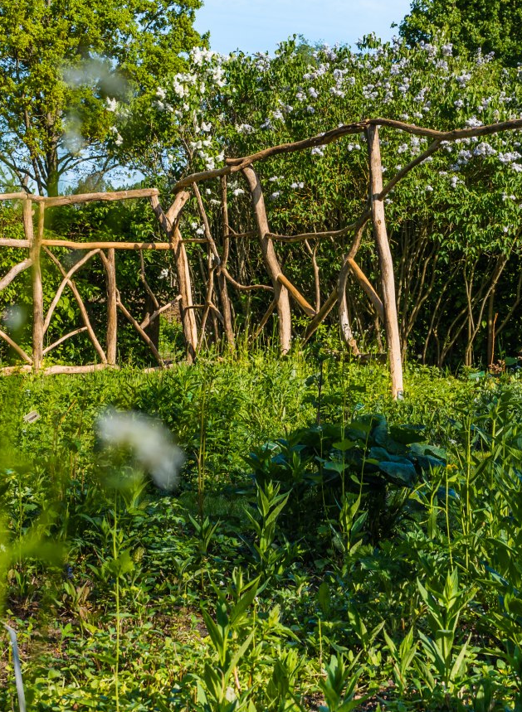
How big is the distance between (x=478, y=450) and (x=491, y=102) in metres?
8.58

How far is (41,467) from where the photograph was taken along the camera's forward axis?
3334 millimetres

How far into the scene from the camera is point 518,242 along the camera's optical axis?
36.1 feet

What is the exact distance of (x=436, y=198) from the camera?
10934mm

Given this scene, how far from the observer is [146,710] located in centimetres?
228

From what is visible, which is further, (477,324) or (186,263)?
(477,324)

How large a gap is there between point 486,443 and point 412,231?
8.48m

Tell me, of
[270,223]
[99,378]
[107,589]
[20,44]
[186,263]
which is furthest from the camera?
[20,44]

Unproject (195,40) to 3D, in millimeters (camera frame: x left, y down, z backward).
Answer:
(1695, -8165, -24427)

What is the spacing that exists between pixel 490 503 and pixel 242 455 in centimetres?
182

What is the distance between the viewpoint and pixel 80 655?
8.62 ft

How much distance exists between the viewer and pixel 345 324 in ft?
23.5

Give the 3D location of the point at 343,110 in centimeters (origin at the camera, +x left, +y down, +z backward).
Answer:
(-104, -311, -1200)

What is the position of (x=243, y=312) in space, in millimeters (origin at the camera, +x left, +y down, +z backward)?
(229, -574, -12377)

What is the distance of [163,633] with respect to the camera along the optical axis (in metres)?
2.87

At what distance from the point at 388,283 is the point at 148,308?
503 cm

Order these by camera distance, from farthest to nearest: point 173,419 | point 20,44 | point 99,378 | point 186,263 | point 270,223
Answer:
point 20,44 > point 270,223 > point 186,263 > point 99,378 > point 173,419

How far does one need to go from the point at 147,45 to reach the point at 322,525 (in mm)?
22221

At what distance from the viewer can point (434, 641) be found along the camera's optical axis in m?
2.49

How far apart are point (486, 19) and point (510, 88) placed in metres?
9.64

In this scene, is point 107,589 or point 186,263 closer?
point 107,589

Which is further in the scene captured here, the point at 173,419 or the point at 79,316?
the point at 79,316

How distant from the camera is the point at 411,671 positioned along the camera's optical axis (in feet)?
8.07
